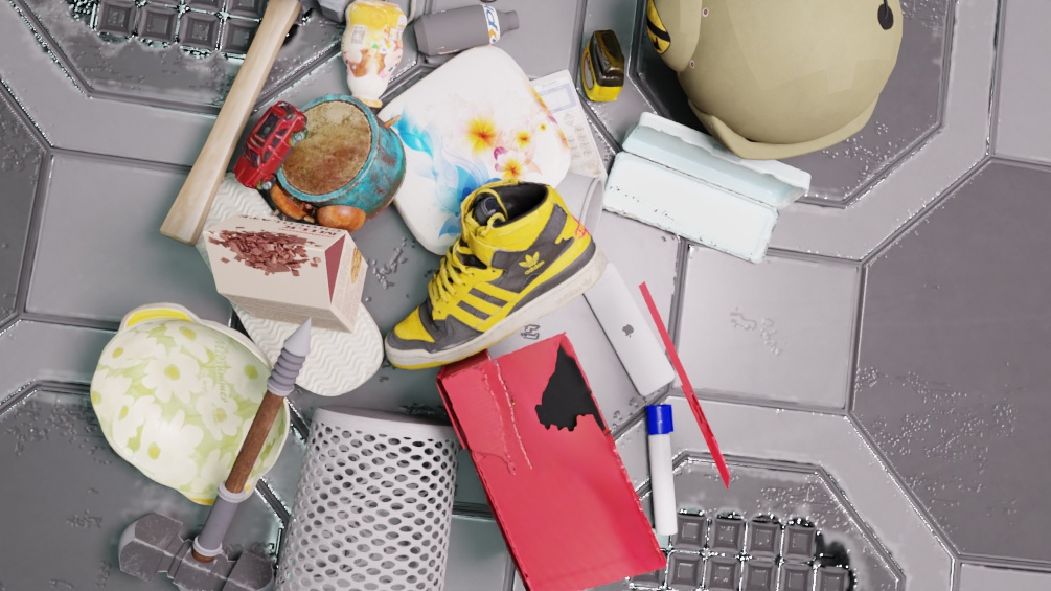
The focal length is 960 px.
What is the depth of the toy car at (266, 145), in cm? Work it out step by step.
Opposite edges: (292, 105), (243, 185)
Actual size parallel to the image plane ≈ 9.1 cm
Apparent size = √((292 - 243)² + (185 - 105)²) = 94 px
Distance from the camera = focal length × actual size / apparent size = 960 × 9.1 / 94 = 92.9 cm
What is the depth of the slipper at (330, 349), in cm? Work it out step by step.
Opposite edges: (209, 210), (368, 380)
Actual size parallel to the image plane ≈ 23.5 cm
Apparent size = √((368 - 209)² + (380 - 210)²) = 233 px
Distance from the camera = focal length × actual size / apparent size = 960 × 23.5 / 233 = 96.8 cm
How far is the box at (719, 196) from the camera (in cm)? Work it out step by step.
Opposite edges: (615, 156), (777, 218)
Actual size parallel to the image plane ≈ 18.6 cm
Apparent size = √((777 - 615)² + (218 - 156)²) = 173 px
Distance from the camera = focal length × actual size / apparent size = 960 × 18.6 / 173 = 103.2 cm
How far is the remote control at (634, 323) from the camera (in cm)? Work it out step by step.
Opposite edges: (599, 277), (662, 388)
Actual size parallel to the image plane ≈ 13.8 cm
Apparent size = √((662 - 599)² + (388 - 277)²) = 128 px
Distance from the camera = focal length × actual size / apparent size = 960 × 13.8 / 128 = 103.5 cm
